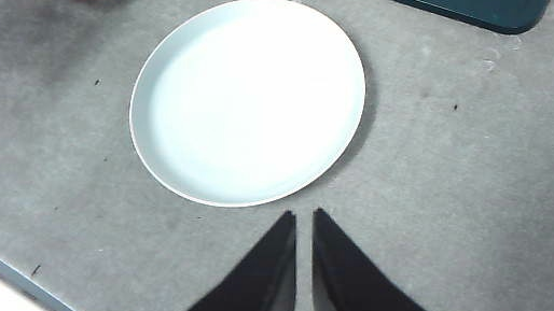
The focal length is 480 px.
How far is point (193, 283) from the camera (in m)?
0.33
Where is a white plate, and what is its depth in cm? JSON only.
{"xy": [248, 98], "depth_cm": 39.0}
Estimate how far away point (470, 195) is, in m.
0.34
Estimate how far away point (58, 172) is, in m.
0.39
